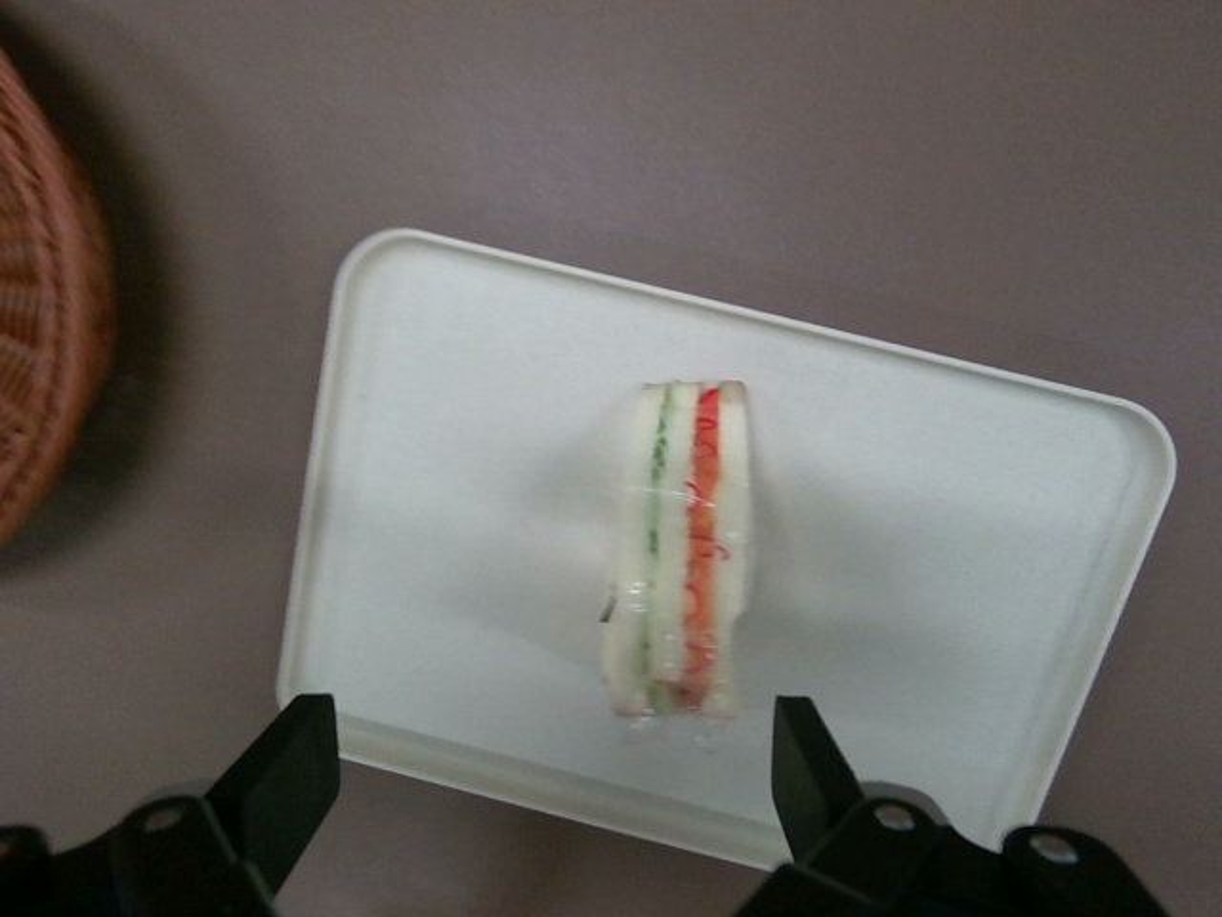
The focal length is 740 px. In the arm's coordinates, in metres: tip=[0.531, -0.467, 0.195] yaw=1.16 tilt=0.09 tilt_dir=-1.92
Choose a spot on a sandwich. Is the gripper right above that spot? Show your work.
Sandwich: pixel (682, 554)
Where the gripper would land: (612, 547)
Error right in the picture ≈ 0.028 m
Error up in the picture ≈ -0.001 m
Picture right, in the arm's axes = (cos(yaw), sin(yaw)) = (cos(1.16), sin(1.16)) = (0.399, 0.917)
Picture up, in the arm's axes = (-sin(yaw), cos(yaw)) = (-0.917, 0.399)
Move = error right × picture right + error up × picture up = 0.028 × (0.399, 0.917) + (-0.001) × (-0.917, 0.399) = (0.012, 0.025) m
New position = tip + move = (0.531, -0.467) + (0.012, 0.025) = (0.543, -0.442) m
Length of the move = √(0.012² + 0.025²) = 0.028 m
Lined up (within 0.02 m)? 0.028 ≥ 0.02, so no
